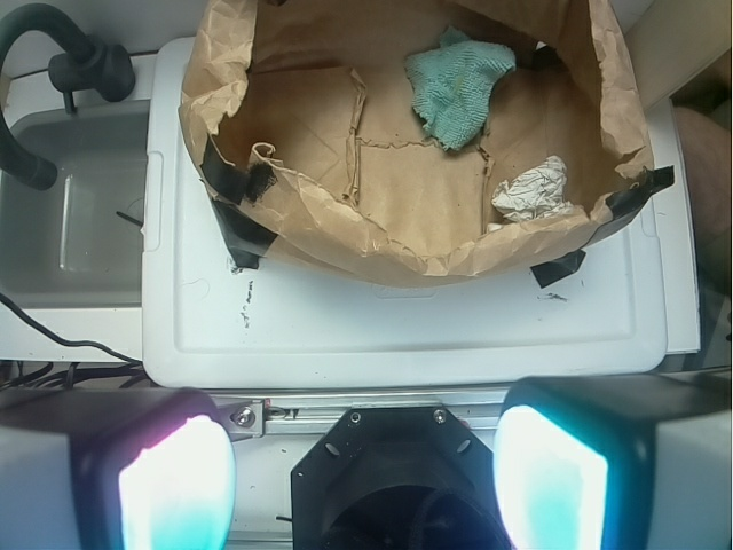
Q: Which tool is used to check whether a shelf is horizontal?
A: A spirit level
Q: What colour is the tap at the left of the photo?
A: The tap is dark grey, close to black.
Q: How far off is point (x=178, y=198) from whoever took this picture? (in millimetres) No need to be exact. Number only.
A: 303
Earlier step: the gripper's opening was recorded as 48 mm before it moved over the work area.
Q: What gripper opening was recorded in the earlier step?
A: The recorded gripper opening was 48 mm.
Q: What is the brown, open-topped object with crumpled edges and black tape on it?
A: It is a paper bag.
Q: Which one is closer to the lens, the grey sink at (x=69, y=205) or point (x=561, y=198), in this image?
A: point (x=561, y=198)
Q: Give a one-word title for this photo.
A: Tidying
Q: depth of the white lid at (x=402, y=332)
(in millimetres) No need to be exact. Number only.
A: 286
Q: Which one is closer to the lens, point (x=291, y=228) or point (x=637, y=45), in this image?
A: point (x=291, y=228)
